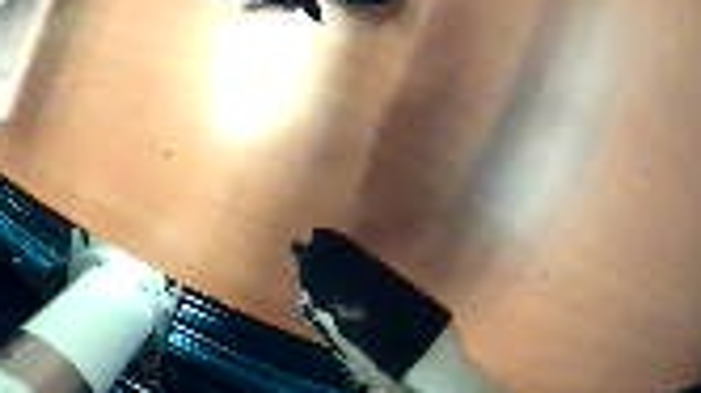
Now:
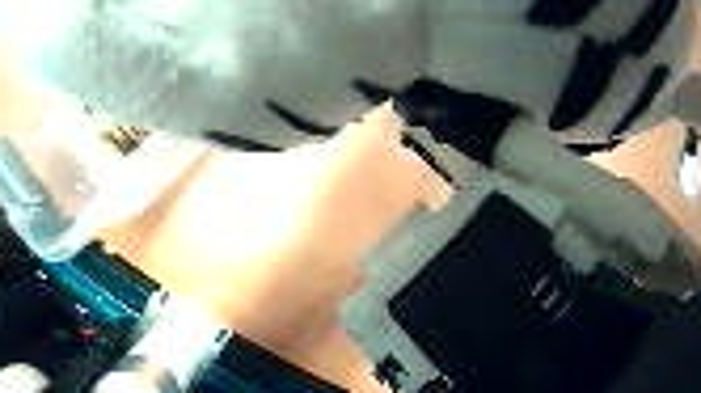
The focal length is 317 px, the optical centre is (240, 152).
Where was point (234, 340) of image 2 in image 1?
[187, 297]
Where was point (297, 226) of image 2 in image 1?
[242, 71]
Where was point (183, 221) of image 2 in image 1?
[62, 110]
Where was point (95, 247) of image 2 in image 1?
[3, 178]
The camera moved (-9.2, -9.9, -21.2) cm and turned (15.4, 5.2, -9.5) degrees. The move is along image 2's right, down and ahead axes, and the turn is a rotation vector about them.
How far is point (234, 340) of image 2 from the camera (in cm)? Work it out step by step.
Same point in image 1: (187, 297)
Lens distortion: too large to triangulate
Depth ≈ 46.6 cm
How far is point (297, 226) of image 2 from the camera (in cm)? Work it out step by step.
Same point in image 1: (242, 71)
Lens distortion: small
With the camera's turn undone = (242, 71) rotated by (-15.4, -5.2, 9.5) degrees = (220, 157)
Shift in x = 220 - 297 = -77 px
Pixels from centre = 220 - 240 = -20 px
Depth = (focal length · move right - pixels from centre · move ahead) / shift = (317 · (-9.2) - (-20) · (-21.2)) / (-77) = (-2916.4 - 424) / (-77) = -3340.4 / (-77) = 43.4 cm
